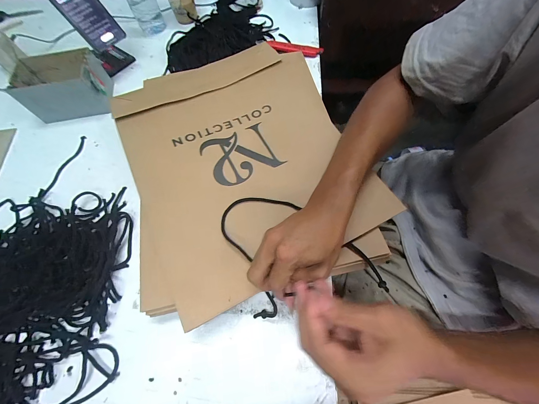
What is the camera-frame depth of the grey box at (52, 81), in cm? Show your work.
Opposite edges: (7, 94), (110, 77)
Physical size parallel to the image plane ≈ 21.3 cm
Size in the image = √((110 − 7)² + (94 − 77)²) = 104 px
Focal length ≈ 230 px
Depth = focal length × physical size ÷ size in the image = 230 × 21.3 ÷ 104 = 47.1 cm
